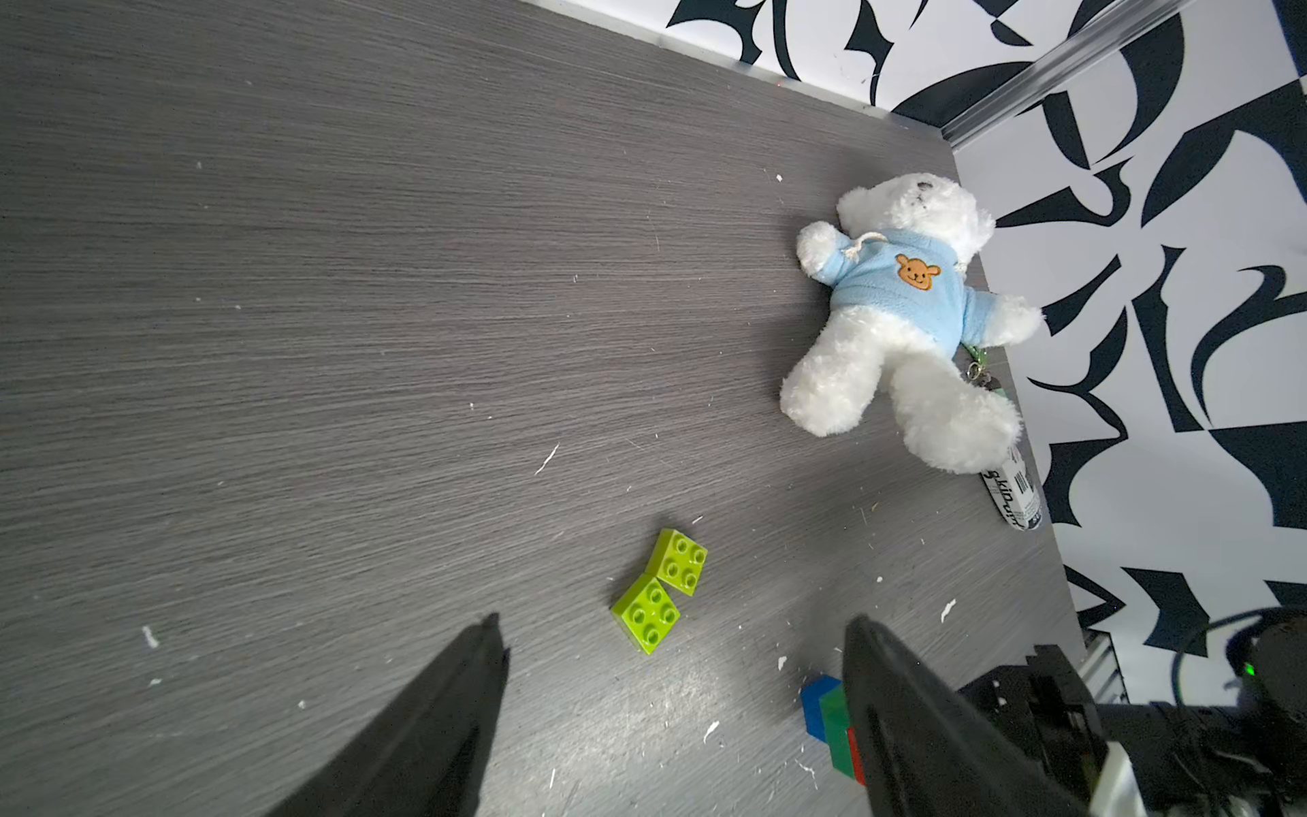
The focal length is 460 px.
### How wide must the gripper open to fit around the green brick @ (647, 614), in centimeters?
It measures about 3.7cm.

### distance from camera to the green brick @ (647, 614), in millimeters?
The camera is 293mm from the green brick @ (647, 614).

